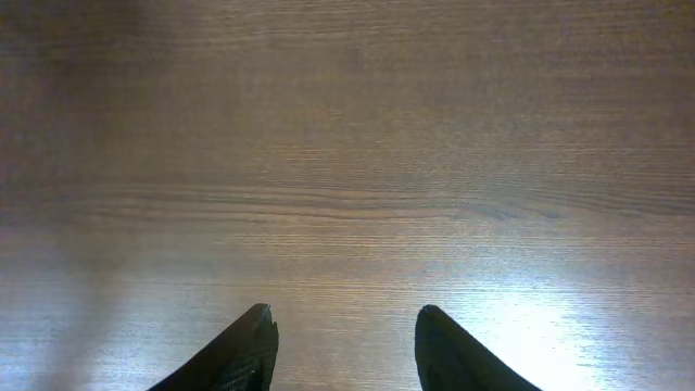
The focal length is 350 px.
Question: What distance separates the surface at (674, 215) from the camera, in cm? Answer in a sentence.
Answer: I'd say 33.9 centimeters.

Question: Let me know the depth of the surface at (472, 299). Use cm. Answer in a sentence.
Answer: Its depth is about 35.6 centimeters.

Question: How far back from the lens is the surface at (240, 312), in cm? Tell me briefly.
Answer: Roughly 37.0 centimeters.

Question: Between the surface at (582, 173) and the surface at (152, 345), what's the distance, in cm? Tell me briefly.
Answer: Just about 47.9 centimeters.

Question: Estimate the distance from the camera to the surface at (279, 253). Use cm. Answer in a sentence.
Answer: It's 36.3 centimeters away.

